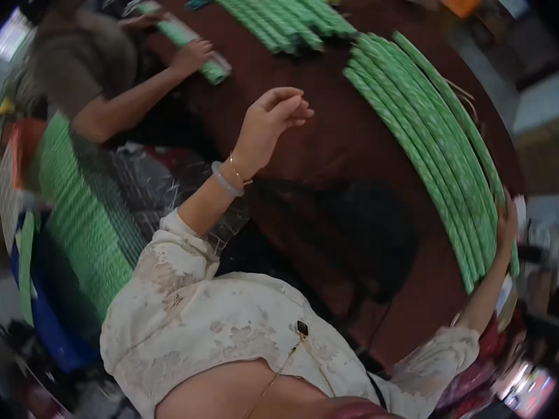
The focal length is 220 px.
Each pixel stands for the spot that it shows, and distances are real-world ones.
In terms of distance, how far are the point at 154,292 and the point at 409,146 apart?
0.542 meters

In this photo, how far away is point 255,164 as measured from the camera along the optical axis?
0.276 m

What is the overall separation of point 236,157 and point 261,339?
0.219m

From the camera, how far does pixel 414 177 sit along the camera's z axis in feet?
1.373

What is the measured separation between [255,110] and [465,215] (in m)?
0.542

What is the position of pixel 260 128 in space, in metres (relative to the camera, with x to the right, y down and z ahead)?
(-0.024, -0.101, 0.253)

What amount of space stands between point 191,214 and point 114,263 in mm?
622

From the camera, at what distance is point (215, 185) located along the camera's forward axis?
29.3 cm

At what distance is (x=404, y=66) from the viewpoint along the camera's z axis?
0.371 meters

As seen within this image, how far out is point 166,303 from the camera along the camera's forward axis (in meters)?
0.160

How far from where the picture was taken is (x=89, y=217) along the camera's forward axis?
65.0cm

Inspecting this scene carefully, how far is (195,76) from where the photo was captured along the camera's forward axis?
0.457 metres

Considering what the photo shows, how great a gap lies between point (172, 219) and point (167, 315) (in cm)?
19.4

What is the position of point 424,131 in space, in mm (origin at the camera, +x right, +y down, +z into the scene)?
(340, -184, 394)

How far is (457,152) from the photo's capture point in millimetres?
363

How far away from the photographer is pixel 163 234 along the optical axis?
0.297 metres

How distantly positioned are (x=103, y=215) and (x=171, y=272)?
748 mm

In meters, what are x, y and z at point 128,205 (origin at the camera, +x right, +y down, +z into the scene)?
(-0.730, -0.022, 0.847)
